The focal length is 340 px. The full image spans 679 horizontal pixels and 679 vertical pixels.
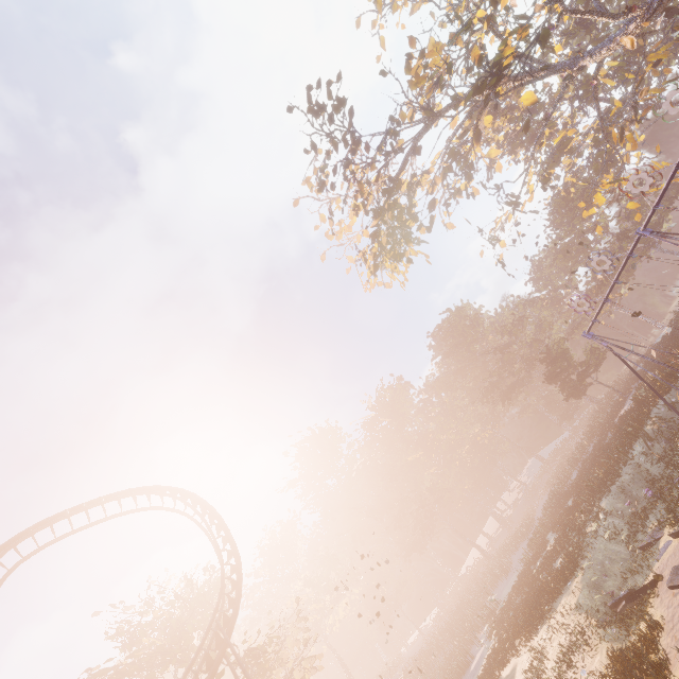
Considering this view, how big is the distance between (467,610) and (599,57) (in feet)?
175

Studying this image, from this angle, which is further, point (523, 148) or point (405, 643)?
point (405, 643)

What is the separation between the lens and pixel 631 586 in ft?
44.2

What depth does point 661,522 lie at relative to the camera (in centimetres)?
1418

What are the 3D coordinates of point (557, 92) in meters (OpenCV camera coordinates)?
(23.16, -26.20, 36.06)

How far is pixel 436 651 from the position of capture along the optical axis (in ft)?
129

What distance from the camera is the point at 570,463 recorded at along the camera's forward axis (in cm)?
4375

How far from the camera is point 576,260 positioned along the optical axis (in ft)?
162

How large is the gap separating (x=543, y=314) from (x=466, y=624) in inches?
1724

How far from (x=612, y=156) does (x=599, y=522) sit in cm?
3710

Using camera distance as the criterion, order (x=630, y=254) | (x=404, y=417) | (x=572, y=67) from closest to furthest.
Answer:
(x=630, y=254)
(x=572, y=67)
(x=404, y=417)

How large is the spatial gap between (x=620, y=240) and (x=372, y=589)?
63.2 metres

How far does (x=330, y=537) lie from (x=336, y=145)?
209 ft

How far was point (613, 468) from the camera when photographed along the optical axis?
73.4 feet

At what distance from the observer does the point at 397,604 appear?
58.8 metres

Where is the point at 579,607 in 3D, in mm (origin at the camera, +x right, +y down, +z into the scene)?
(10026, 11176, 14164)

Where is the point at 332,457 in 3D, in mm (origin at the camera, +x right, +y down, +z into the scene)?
(-1426, 24456, 70188)

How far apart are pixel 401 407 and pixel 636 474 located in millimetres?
53257

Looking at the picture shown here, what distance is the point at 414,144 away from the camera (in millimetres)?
23312

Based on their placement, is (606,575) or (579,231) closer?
(606,575)

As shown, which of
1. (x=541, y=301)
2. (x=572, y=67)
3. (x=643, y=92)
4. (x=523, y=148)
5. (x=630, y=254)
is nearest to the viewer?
(x=643, y=92)

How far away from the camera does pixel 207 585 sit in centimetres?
2770

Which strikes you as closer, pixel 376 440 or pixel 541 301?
pixel 541 301
